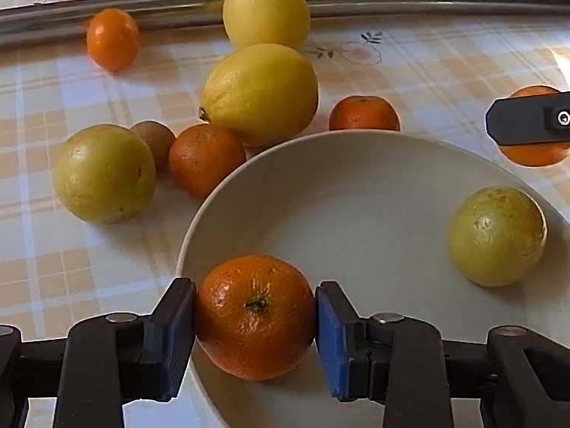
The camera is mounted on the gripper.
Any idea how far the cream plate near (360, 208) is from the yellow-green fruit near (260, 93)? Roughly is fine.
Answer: Looks like 3 in.
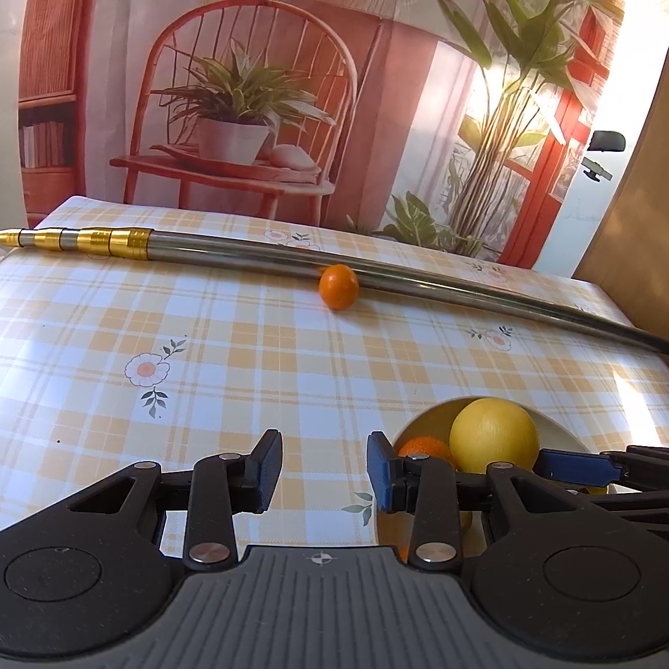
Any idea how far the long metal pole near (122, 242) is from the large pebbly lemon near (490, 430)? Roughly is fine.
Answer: Looks like 13 in.
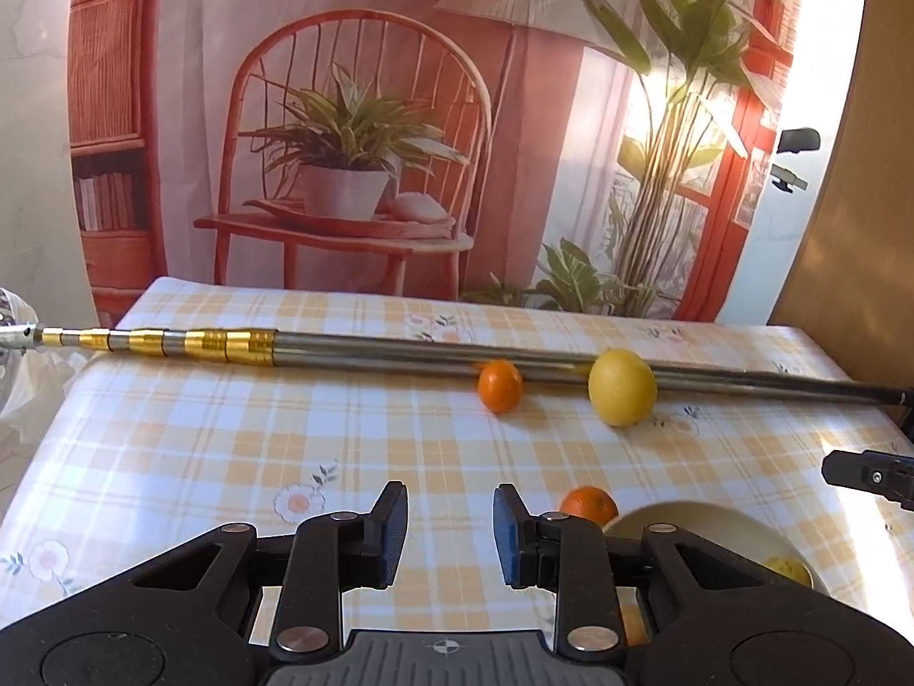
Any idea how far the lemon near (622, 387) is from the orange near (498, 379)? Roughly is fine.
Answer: Looks like 4 in.
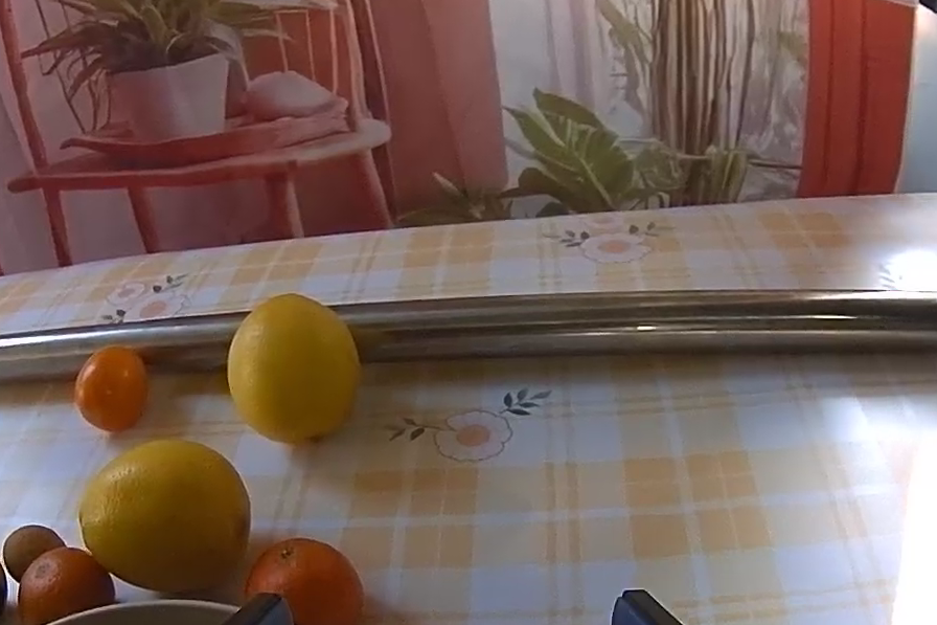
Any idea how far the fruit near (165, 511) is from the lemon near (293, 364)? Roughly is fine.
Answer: Looks like 3 in.
